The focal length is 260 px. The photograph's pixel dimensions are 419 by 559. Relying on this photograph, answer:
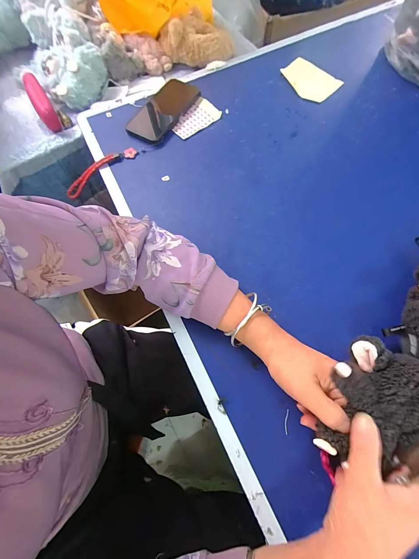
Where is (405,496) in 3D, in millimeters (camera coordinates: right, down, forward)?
(166, 184, 213)

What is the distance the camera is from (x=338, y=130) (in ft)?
1.648

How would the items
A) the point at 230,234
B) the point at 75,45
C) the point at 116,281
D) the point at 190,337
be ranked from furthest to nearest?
the point at 75,45, the point at 230,234, the point at 190,337, the point at 116,281

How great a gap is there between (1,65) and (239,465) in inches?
36.60

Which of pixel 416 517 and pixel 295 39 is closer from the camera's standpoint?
pixel 416 517

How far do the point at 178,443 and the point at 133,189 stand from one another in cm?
72.3

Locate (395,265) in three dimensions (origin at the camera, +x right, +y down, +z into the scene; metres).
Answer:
(0.293, -0.021, 0.407)

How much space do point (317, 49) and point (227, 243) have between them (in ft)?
1.714

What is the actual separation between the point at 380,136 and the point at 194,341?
0.515 metres

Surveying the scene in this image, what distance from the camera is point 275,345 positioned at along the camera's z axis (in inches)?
11.73

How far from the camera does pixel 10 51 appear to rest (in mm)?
637

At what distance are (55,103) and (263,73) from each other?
1.486 feet

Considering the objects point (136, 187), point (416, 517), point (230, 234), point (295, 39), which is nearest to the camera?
point (416, 517)

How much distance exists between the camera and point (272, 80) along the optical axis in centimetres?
56.3

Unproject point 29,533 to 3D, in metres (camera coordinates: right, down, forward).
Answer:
(-0.163, 0.230, 0.236)

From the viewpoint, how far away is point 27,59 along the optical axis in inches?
24.50

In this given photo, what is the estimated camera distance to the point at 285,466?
30.0cm

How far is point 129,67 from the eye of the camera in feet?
1.936

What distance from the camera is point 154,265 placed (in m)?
0.335

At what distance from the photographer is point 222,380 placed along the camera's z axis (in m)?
0.339

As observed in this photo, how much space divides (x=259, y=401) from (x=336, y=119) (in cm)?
53.7

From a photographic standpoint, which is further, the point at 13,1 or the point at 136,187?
the point at 13,1

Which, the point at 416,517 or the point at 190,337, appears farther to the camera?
the point at 190,337
